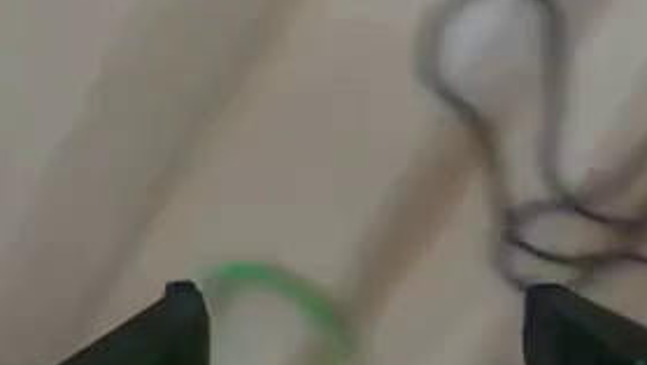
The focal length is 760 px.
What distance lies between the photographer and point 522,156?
21.1cm

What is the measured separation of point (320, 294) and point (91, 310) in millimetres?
66

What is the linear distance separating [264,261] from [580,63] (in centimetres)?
10.3

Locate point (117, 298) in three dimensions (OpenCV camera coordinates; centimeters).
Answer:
(-5.9, 3.3, 21.4)

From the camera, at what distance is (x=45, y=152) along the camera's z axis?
20.5cm

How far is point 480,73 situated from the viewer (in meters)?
0.207

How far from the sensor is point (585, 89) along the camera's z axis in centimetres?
20.9

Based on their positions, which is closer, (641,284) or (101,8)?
(101,8)

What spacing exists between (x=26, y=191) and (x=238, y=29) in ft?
0.244

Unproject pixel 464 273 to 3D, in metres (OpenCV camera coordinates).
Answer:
(0.040, 0.026, 0.217)

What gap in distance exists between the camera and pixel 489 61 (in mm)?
206

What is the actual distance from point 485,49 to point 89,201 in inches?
4.58

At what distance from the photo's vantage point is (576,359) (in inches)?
3.56

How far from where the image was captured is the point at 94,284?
21.3cm

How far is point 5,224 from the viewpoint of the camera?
0.209 m

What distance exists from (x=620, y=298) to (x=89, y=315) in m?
0.153

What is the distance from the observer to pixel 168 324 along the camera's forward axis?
91mm

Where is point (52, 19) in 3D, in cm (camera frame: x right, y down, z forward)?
(-7.2, -4.3, 19.9)

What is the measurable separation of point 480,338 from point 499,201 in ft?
0.135
